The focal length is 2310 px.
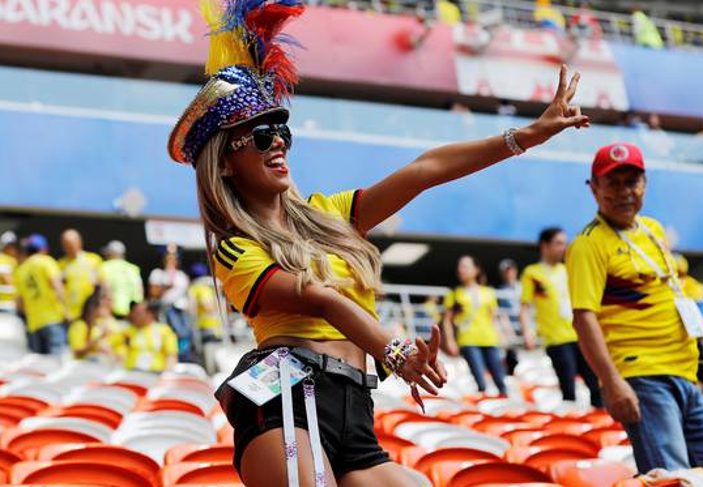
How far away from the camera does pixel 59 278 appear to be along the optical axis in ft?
61.7

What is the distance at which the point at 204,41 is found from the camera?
108 feet

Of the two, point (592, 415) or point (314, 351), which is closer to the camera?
point (314, 351)

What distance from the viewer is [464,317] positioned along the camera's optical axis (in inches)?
716

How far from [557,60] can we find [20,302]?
18.7 m

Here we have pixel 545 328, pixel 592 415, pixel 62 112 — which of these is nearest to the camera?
pixel 592 415

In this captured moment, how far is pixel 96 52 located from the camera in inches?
1287

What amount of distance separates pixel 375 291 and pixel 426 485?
2128 millimetres

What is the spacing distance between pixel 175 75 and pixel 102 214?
4.47m

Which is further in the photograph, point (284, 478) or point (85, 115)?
point (85, 115)

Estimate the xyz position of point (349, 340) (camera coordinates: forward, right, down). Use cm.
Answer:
(486, 0, 20)

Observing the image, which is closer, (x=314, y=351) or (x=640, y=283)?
(x=314, y=351)

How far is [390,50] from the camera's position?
36.3m

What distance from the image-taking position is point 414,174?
5269mm

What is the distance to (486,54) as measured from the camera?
1447 inches

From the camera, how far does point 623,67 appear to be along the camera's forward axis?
1506 inches

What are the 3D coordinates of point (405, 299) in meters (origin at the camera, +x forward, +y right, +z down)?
(27.32, 0.64, 0.67)

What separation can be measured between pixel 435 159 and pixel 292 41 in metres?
0.57

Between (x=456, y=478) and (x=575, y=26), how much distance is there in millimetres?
30336

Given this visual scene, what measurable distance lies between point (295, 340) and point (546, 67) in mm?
32013

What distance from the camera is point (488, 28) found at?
119ft

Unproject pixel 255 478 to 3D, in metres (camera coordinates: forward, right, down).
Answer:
(4.65, -0.19, 0.47)

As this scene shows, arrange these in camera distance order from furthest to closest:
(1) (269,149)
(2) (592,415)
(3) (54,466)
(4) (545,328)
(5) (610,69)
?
(5) (610,69) → (4) (545,328) → (2) (592,415) → (3) (54,466) → (1) (269,149)
